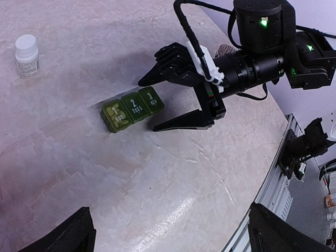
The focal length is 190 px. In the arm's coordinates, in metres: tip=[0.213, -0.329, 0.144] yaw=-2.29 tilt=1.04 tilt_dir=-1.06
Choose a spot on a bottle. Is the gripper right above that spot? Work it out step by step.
Bottle: at (26, 55)
Going straight down, the gripper lands at: (114, 216)
Gap right in the image ≈ -0.152 m
Gap up in the image ≈ 0.161 m
Image right, in the arm's axes = (cos(yaw), sin(yaw)) = (cos(-2.29), sin(-2.29)) = (-0.659, -0.752)
Image up, in the arm's axes = (-sin(yaw), cos(yaw)) = (0.752, -0.659)
Move = gap right · image right + gap up · image up = -0.152 · (-0.659, -0.752) + 0.161 · (0.752, -0.659) = (0.221, 0.008) m
Target = tip + move = (0.213, -0.329) + (0.221, 0.008) = (0.434, -0.321) m
Length of the move = √(0.221² + 0.008²) = 0.221 m
Lined up (within 0.02 m)? 0.221 ≥ 0.02, so no
